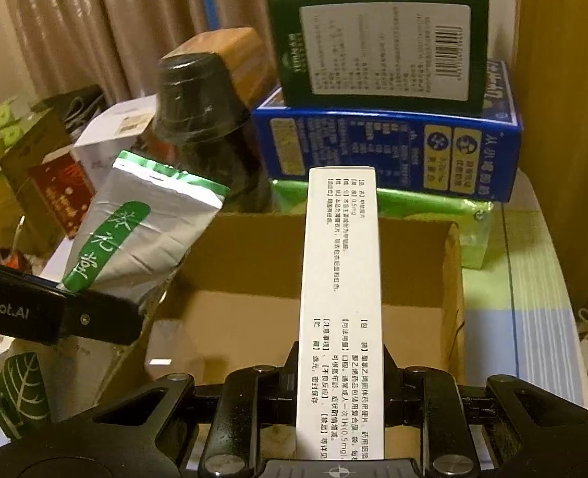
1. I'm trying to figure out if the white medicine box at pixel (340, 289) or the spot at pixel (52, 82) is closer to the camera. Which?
The white medicine box at pixel (340, 289), by the look of it.
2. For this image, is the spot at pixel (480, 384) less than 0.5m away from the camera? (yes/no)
yes
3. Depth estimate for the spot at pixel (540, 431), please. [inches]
It's about 2.2in away.
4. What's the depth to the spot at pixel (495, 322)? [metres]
The spot at pixel (495, 322) sits about 0.375m away.
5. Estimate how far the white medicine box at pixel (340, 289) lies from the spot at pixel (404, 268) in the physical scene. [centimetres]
Around 28.9cm, point to point.
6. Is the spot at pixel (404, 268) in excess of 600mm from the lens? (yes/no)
no
